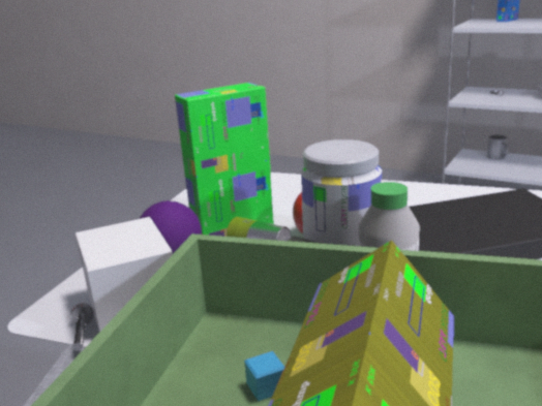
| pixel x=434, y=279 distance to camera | 17.6 inches |
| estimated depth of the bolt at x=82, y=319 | 19.9 inches |
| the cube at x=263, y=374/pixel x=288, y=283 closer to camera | the cube at x=263, y=374 |
